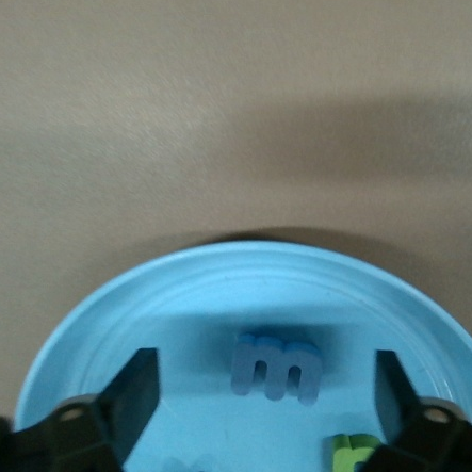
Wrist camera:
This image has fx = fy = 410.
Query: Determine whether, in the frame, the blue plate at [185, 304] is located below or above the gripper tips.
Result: above
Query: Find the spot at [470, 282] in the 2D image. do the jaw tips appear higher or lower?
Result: lower
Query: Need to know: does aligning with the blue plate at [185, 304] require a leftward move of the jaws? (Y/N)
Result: Y
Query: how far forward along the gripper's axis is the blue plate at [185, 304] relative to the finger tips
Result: 6 mm
